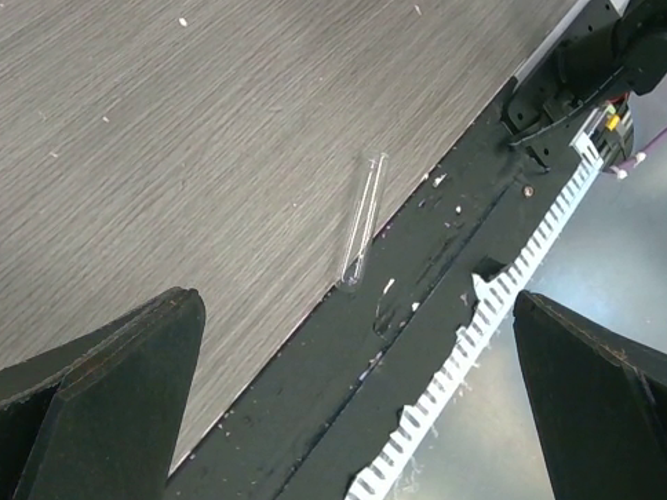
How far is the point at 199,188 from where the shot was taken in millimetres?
340

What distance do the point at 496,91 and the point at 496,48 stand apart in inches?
1.54

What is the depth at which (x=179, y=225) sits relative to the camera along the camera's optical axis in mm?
334

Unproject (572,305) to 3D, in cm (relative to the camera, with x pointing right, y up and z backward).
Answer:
(21.4, -4.9, -47.2)

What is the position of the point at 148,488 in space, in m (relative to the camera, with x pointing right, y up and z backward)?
(-0.038, -0.049, -0.116)

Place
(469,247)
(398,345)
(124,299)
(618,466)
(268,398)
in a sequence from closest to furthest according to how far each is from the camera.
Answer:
(618,466) → (124,299) → (268,398) → (398,345) → (469,247)

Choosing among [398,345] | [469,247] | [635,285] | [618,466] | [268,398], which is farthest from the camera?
[635,285]

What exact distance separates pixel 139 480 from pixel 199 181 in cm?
25.0

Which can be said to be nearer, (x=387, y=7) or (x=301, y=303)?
(x=301, y=303)

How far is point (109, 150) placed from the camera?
320mm

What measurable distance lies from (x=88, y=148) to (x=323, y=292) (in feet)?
0.55

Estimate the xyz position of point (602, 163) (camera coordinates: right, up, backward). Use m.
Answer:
(0.262, 0.084, -0.505)

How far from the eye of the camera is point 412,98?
0.41 metres

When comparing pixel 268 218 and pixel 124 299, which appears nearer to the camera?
pixel 124 299

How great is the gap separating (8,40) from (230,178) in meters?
0.14

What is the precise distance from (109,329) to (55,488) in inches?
1.34

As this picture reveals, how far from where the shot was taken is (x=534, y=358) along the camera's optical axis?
0.424 ft

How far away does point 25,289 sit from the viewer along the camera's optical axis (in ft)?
0.98

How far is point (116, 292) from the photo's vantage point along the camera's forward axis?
12.48 inches

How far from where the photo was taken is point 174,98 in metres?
0.34

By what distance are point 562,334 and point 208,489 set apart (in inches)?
11.11

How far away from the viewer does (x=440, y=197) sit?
41.8cm

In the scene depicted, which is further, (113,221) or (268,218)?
(268,218)
